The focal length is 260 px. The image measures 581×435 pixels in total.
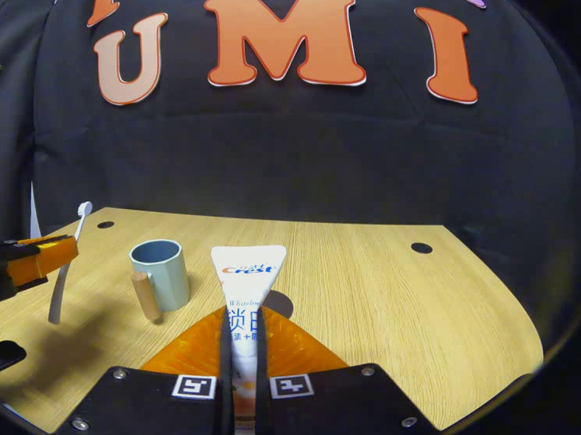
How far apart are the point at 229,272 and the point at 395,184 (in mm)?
496

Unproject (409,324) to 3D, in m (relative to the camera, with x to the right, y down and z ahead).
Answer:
(0.170, 0.164, 0.282)

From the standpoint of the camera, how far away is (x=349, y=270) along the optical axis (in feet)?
1.35

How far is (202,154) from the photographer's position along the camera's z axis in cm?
57.3

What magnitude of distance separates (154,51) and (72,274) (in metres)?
0.65

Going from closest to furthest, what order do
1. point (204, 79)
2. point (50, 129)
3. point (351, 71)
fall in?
point (351, 71)
point (204, 79)
point (50, 129)

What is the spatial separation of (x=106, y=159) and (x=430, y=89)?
93.2 centimetres

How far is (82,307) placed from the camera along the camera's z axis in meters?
0.25

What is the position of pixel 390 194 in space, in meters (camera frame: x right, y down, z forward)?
(0.242, -0.057, 0.557)

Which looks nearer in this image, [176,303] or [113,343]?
[113,343]

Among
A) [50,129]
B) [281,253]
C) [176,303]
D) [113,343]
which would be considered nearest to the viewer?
[281,253]

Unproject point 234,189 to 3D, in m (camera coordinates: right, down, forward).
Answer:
(-0.140, -0.081, 0.608)

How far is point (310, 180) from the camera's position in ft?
1.88

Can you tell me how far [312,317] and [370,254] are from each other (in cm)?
20.9

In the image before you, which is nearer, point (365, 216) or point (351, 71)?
point (351, 71)

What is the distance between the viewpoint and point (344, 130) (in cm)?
50.0

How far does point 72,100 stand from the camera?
0.51m

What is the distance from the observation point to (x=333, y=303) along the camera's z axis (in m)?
0.33

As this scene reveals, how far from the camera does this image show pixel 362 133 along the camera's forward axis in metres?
0.50

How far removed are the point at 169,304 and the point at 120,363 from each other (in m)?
0.12

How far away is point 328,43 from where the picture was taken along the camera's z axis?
0.40 m

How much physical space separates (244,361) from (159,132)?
0.65m
